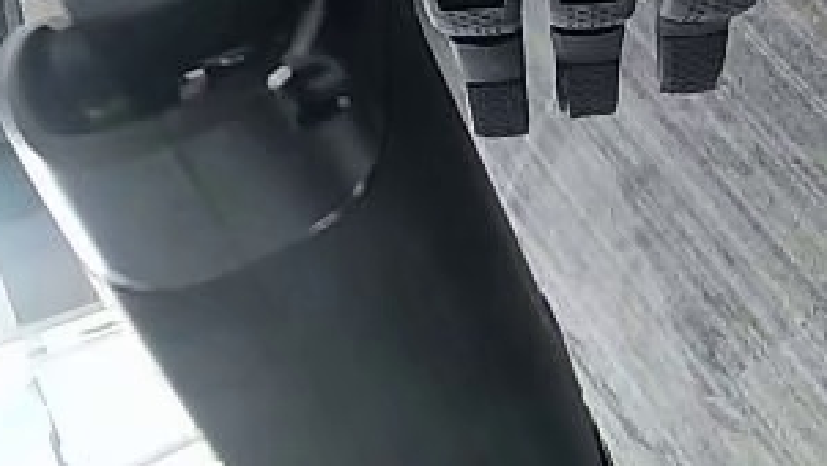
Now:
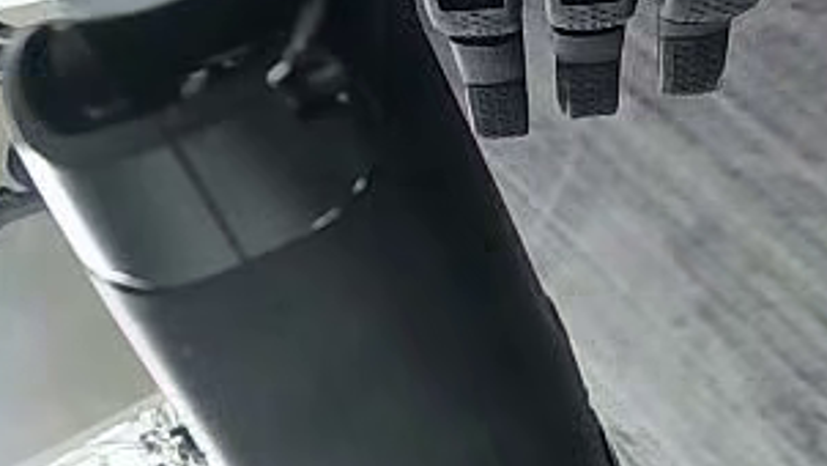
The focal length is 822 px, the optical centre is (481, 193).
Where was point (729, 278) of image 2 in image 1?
[663, 209]
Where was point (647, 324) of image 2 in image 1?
[601, 244]
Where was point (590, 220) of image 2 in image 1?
[564, 151]
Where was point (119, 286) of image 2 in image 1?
on the gripper
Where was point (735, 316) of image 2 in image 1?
[665, 241]
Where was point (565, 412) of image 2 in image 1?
on the gripper
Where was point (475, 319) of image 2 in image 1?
on the gripper
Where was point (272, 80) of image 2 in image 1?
on the gripper
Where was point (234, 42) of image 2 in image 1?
on the gripper
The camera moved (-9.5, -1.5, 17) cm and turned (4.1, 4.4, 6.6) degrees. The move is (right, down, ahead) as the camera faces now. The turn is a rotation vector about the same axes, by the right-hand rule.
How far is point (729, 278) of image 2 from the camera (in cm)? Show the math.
Same point in image 1: (663, 209)
Lens distortion: small
With the camera's turn undone = (663, 209) rotated by (-4.1, -4.4, -6.6) degrees = (602, 250)
Shift in x = 602 − 729 = -127 px
Pixels from centre = 602 − 481 = 121 px
Depth = (focal length × move right − pixels from centre × move ahead) ÷ shift = (822 × (-9.5) − 121 × 17) ÷ (-127) = (-7809 − 2057) ÷ (-127) = -9866 ÷ (-127) = 77.7 cm
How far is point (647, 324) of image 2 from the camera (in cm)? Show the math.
Same point in image 1: (601, 244)
Lens distortion: small
With the camera's turn undone = (601, 244) rotated by (-4.1, -4.4, -6.6) degrees = (546, 292)
Shift in x = 546 − 647 = -101 px
Pixels from centre = 546 − 481 = 65 px
Depth = (focal length × move right − pixels from centre × move ahead) ÷ shift = (822 × (-9.5) − 65 × 17) ÷ (-101) = (-7809 − 1105) ÷ (-101) = -8914 ÷ (-101) = 88.3 cm
